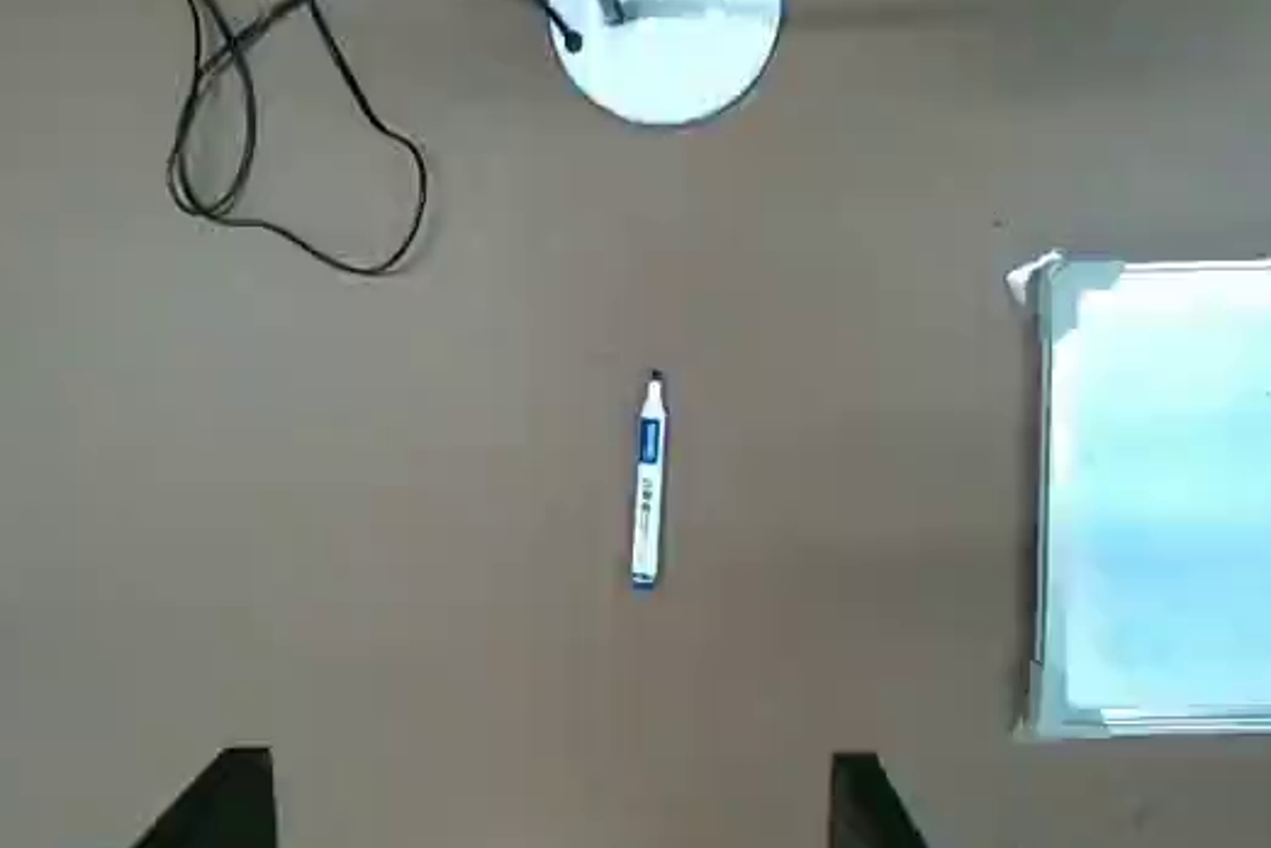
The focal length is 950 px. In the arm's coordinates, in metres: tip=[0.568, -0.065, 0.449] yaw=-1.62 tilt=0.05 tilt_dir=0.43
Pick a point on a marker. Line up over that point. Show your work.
Marker: pixel (656, 420)
Going straight down, the gripper lands at: (623, 480)
Gap right in the image ≈ 0.020 m
Gap up in the image ≈ 0.038 m
Image right, in the arm's axes = (cos(yaw), sin(yaw)) = (cos(-1.62), sin(-1.62)) = (-0.049, -0.999)
Image up, in the arm's axes = (-sin(yaw), cos(yaw)) = (0.999, -0.049)
Move = gap right * image right + gap up * image up = 0.020 * (-0.049, -0.999) + 0.038 * (0.999, -0.049) = (0.037, -0.022) m
Target = tip + move = (0.568, -0.065) + (0.037, -0.022) = (0.605, -0.087) m
Length of the move = sqrt(0.037^2 + (-0.022)^2) = 0.043 m
Lined up before the move (within 0.02 m)? 0.043 >= 0.02, so no
